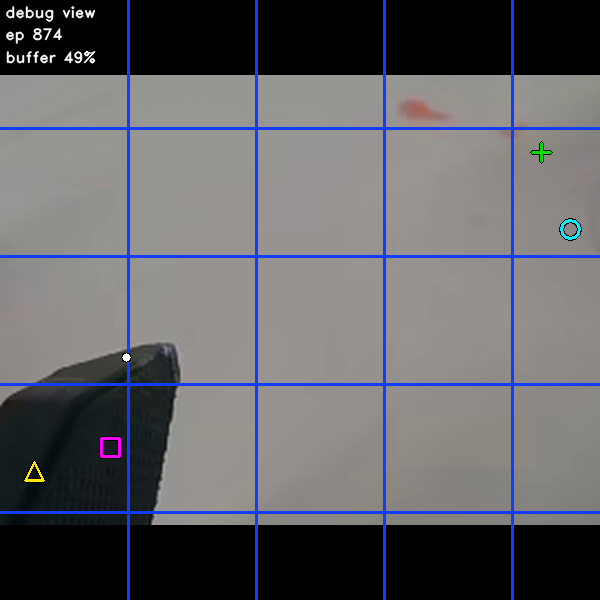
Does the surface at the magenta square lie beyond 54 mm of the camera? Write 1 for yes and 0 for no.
1
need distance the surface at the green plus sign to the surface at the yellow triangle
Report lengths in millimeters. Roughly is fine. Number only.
259
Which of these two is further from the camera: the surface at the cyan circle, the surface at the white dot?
surface at the cyan circle
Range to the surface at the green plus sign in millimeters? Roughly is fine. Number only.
297
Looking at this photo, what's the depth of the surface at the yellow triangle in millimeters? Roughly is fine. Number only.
70
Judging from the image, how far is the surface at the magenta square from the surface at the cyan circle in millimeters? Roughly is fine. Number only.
221
